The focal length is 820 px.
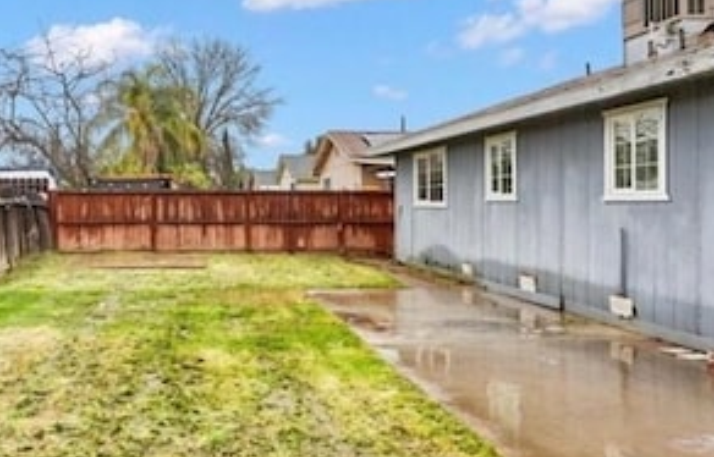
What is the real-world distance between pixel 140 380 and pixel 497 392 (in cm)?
224

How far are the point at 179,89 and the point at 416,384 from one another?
27681mm

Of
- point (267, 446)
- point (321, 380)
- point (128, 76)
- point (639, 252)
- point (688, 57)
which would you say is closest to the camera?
point (267, 446)

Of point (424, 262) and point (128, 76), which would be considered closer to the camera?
point (424, 262)

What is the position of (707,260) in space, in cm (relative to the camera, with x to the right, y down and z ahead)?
(262, 23, 690)

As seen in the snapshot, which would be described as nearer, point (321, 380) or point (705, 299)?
point (321, 380)

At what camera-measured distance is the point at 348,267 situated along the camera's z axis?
14151mm

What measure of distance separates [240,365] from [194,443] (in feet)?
6.08

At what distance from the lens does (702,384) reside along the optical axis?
5.67 metres

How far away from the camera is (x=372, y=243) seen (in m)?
17.5

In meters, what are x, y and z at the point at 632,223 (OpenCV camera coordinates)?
(2.42, -0.06, 8.00)

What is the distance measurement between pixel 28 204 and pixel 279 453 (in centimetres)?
1265

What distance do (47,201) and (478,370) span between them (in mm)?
12678

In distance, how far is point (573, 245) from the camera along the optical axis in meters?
9.20

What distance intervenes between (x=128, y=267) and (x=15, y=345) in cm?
703

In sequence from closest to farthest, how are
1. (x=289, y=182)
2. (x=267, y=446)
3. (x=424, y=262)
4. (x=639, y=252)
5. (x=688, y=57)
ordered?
1. (x=267, y=446)
2. (x=688, y=57)
3. (x=639, y=252)
4. (x=424, y=262)
5. (x=289, y=182)

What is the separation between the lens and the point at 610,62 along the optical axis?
12124 millimetres

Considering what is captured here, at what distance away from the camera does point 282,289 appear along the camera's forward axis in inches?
414

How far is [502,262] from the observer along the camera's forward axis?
11.2 m

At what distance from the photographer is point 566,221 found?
9364 millimetres

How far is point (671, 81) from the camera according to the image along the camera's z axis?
6773 mm

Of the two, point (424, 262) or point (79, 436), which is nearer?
point (79, 436)

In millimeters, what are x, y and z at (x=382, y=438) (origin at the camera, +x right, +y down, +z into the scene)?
(103, 1027, 4156)
